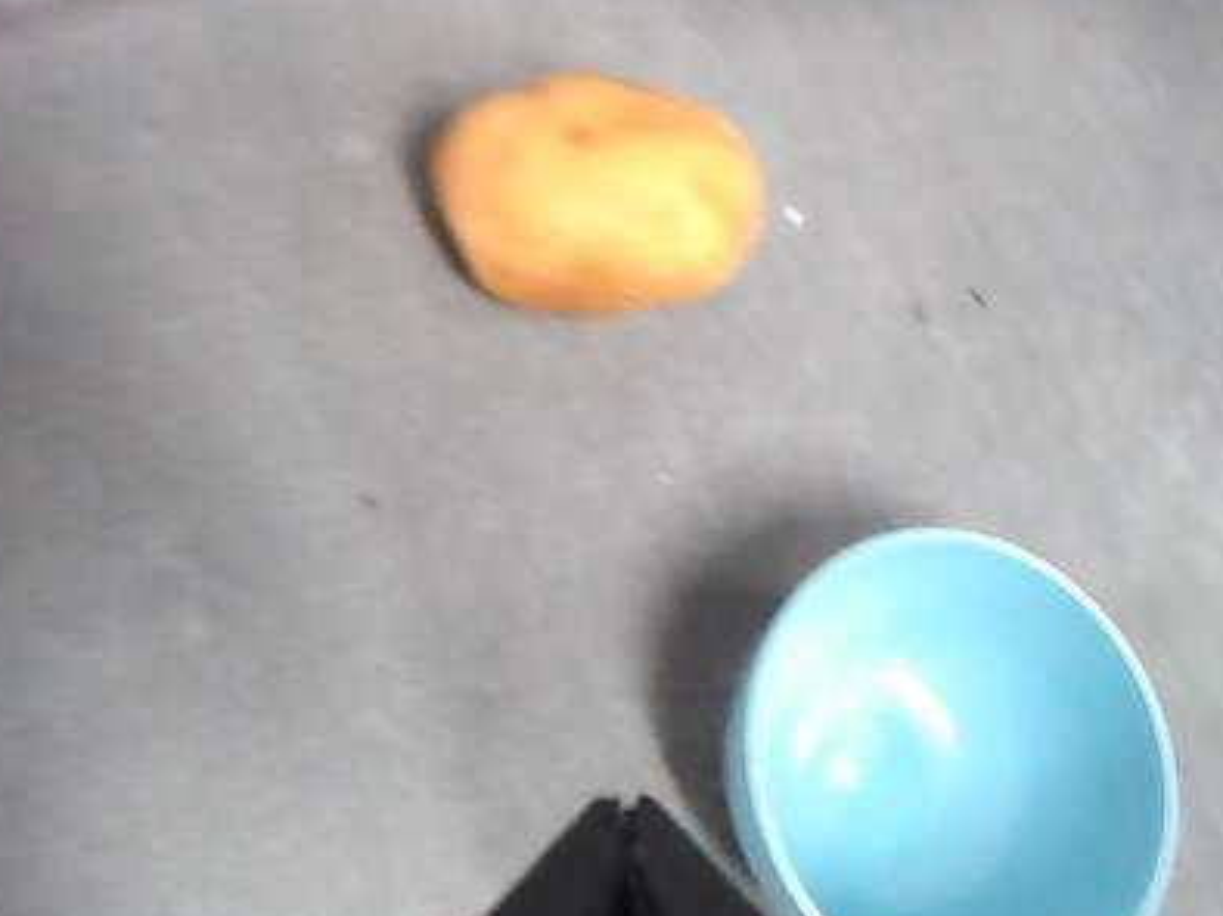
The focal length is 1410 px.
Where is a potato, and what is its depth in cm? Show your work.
Pixel: (594, 194)
Opposite edges: (436, 192), (762, 192)
Apparent size = 762 − 436 = 326 px
True size ≈ 9.1 cm
Depth = focal length × true size ÷ apparent size = 1410 × 9.1 ÷ 326 = 39.4 cm
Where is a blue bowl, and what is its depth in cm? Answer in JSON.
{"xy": [954, 784], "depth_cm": 39.6}
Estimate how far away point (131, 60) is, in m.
0.39
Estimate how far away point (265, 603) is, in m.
0.36
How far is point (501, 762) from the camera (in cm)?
36.7
